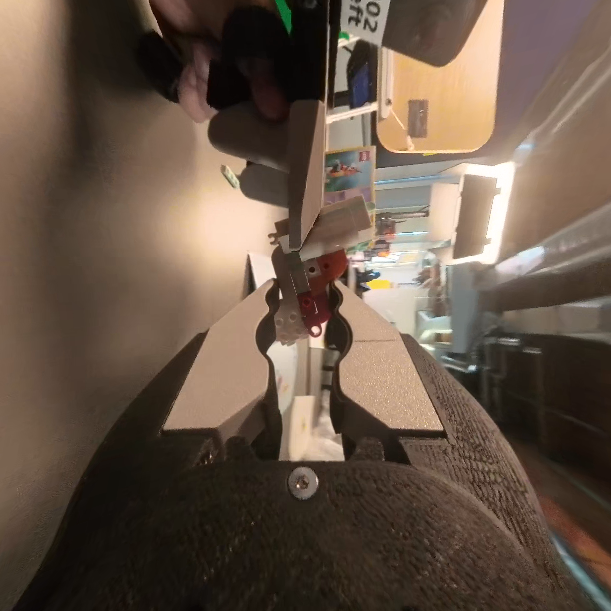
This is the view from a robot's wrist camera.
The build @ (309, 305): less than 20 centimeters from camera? Yep.
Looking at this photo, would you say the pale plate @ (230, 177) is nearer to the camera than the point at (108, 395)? Nope.
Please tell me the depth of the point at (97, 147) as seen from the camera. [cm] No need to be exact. About 13 centimeters.
